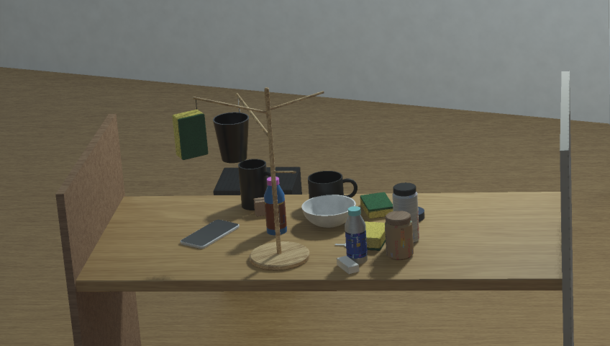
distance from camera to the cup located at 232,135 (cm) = 456
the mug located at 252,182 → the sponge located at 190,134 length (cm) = 55
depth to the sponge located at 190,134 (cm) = 434
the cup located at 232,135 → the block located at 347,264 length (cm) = 42
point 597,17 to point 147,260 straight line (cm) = 356
